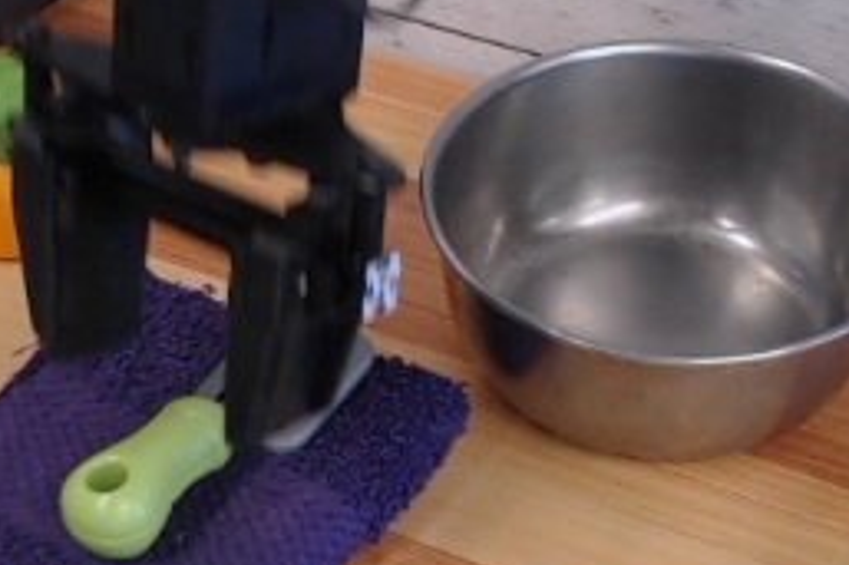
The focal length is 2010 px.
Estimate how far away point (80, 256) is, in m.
0.43
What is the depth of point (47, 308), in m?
0.43
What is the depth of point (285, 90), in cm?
39.3
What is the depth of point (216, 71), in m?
0.38
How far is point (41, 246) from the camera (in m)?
0.42
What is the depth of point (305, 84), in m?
0.40
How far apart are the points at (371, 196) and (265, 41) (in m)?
0.04
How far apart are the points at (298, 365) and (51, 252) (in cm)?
6.0
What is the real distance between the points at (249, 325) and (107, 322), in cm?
6.5
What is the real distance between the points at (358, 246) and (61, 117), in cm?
7.9
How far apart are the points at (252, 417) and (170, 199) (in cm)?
4.8
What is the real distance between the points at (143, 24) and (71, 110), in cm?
3.8
